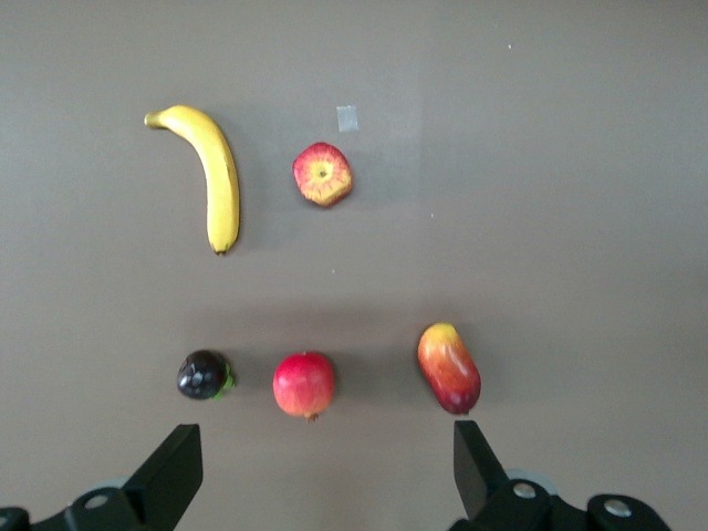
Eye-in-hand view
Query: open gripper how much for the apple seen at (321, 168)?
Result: 6 centimeters
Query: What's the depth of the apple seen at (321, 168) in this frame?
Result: 49 centimeters
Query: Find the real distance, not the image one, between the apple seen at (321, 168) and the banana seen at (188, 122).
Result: 17 centimeters
